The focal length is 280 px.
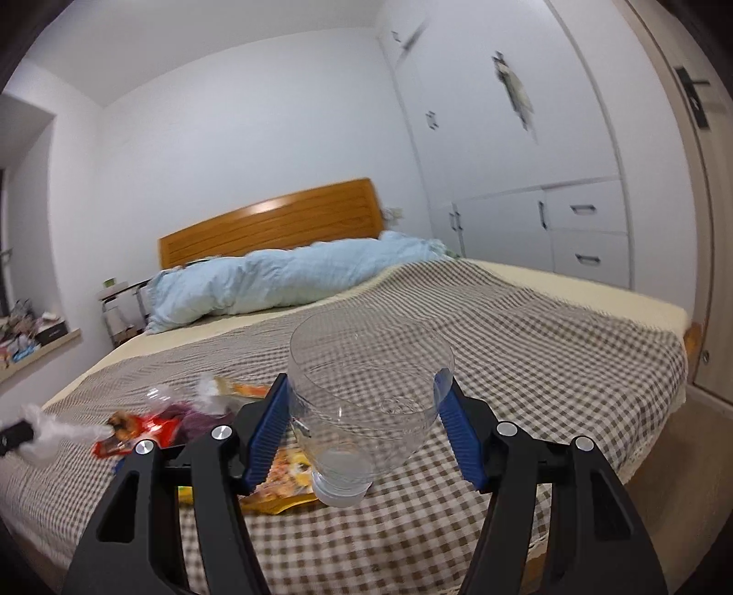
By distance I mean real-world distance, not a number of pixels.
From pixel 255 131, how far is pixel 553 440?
8.093ft

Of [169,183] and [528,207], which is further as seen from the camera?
[169,183]

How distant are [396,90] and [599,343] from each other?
258.5 cm

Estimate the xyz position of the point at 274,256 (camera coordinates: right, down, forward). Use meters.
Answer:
(-0.341, -0.176, 1.027)

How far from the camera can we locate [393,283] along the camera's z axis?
0.902 metres

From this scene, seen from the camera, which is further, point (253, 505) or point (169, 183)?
point (169, 183)

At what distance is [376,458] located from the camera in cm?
9.7

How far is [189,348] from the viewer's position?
76.7 centimetres

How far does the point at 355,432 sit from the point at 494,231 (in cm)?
166.2

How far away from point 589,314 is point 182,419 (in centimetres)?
61.9

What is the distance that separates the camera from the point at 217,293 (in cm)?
110.7

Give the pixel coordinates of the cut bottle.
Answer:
(361, 389)

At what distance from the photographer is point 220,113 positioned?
173.4cm

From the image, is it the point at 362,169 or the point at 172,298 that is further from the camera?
the point at 362,169

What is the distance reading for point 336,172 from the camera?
6.711 ft

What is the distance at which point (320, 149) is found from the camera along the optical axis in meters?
1.981

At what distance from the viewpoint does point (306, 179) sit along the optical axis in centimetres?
200.7

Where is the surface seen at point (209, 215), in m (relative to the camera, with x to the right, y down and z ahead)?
(-1.207, -0.682, 1.892)
